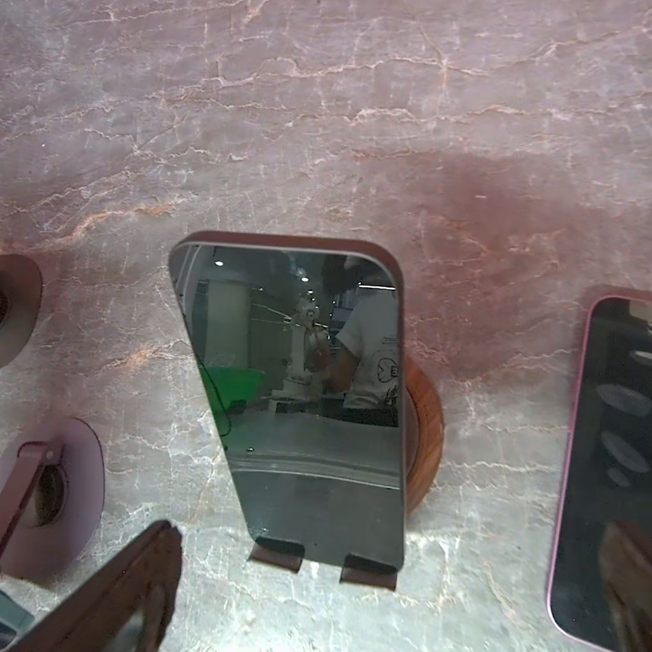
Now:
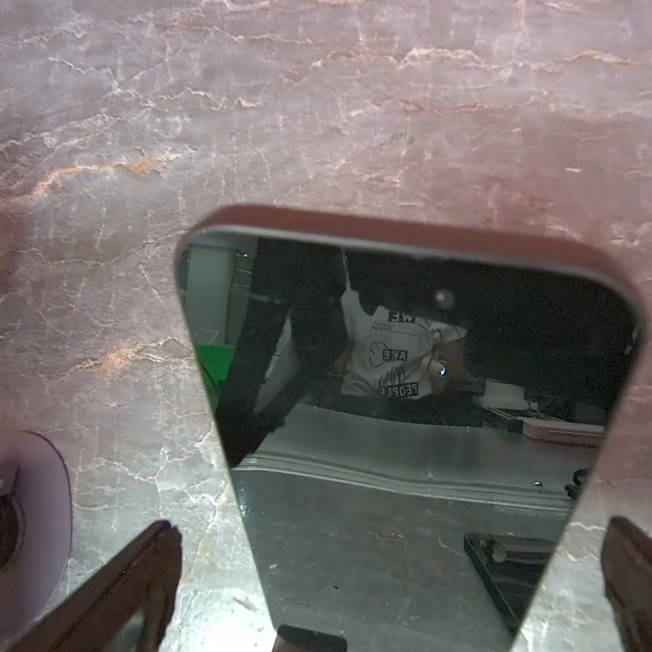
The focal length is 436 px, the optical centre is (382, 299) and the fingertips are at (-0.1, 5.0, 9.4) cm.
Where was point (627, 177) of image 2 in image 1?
[520, 200]
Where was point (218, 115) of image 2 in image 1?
[214, 167]
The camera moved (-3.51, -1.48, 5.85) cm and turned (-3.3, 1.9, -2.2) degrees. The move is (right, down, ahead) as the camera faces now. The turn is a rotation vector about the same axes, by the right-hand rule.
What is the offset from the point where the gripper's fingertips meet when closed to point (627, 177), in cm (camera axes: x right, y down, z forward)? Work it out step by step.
Same point in image 1: (520, 200)
Lens distortion: small
With the camera's turn undone = (520, 200) rotated by (3.3, -1.9, 2.2) degrees = (510, 180)
Shift in x = 510 - 627 = -117 px
Pixels from centre = 510 - 382 = 128 px
Depth = (focal length * move right - pixels from centre * move ahead) / shift = (436 * (-3.51) - 128 * 5.85) / (-117) = (-1530.36 - 748.8) / (-117) = -2279.16 / (-117) = 19.5 cm
Right of the camera ≈ 11.0 cm
Down from the camera ≈ -5.1 cm
Offset = (right, down, depth) - fingertips = (11.0, -5.1, 19.5) - (-0.1, 5.0, 9.4) = (11.1, -10.1, 10.1) cm
If I closed now, would that point be between the fingertips? no
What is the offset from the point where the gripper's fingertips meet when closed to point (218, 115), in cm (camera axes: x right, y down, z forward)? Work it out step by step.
Same point in image 1: (214, 167)
Lens distortion: small
With the camera's turn undone = (214, 167) rotated by (3.3, -1.9, 2.2) degrees = (199, 130)
Shift in x = 199 - 218 = -19 px
Pixels from centre = 199 - 382 = -183 px
Depth = (focal length * move right - pixels from centre * move ahead) / shift = (436 * (-3.51) - (-183) * 5.85) / (-19) = (-1530.36 - (-1070.55)) / (-19) = -459.81 / (-19) = 24.2 cm
Right of the camera ≈ -9.1 cm
Down from the camera ≈ -9.6 cm
Offset = (right, down, depth) - fingertips = (-9.1, -9.6, 24.2) - (-0.1, 5.0, 9.4) = (-9.0, -14.6, 14.8) cm
If I closed now, would that point be between the fingertips? no
